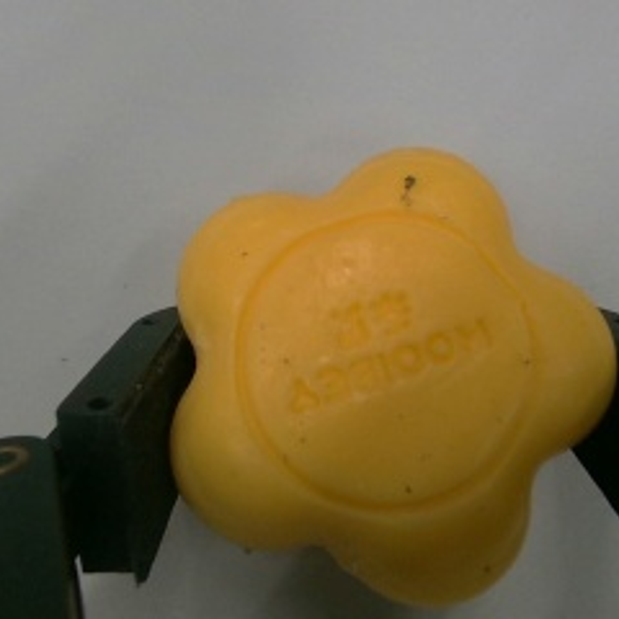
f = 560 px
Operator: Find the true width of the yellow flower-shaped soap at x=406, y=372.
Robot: 0.054 meters.
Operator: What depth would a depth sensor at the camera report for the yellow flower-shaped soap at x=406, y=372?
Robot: 0.067 meters.
